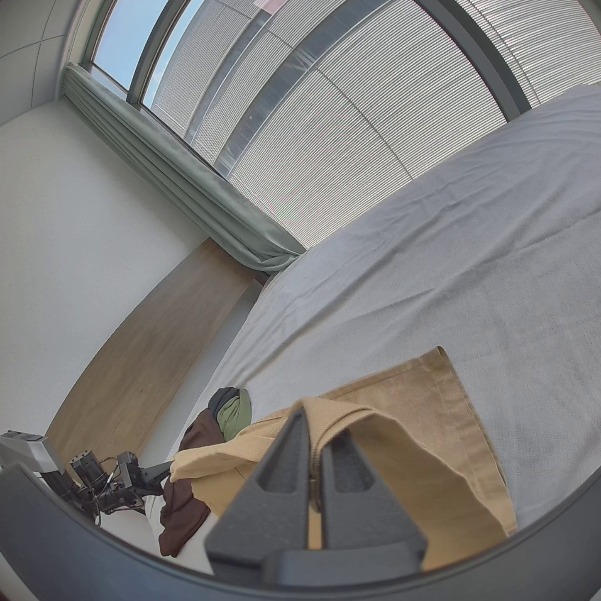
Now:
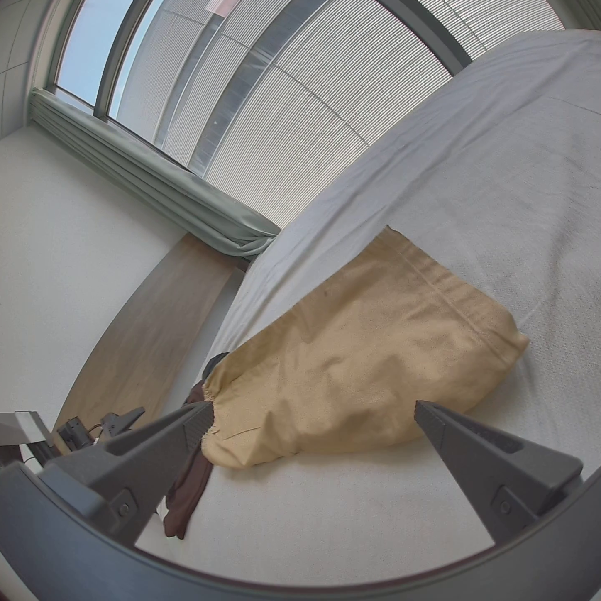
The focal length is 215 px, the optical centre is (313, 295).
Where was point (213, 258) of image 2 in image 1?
[232, 268]
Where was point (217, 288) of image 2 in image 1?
[233, 299]
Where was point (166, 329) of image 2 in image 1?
[175, 337]
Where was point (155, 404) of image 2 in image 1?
[156, 413]
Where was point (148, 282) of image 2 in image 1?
[163, 286]
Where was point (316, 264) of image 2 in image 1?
[344, 329]
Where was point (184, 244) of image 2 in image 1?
[204, 248]
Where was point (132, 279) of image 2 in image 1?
[147, 280]
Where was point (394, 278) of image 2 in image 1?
[429, 405]
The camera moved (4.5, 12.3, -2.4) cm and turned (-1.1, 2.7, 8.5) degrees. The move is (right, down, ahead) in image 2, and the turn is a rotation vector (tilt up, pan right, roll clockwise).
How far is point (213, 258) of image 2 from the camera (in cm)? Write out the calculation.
In image 1: (232, 268)
Lens distortion: too large to triangulate
Depth by eye ≈ 127.0 cm
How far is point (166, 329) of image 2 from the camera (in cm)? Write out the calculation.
In image 1: (175, 337)
Lens distortion: too large to triangulate
Depth by eye ≈ 91.3 cm
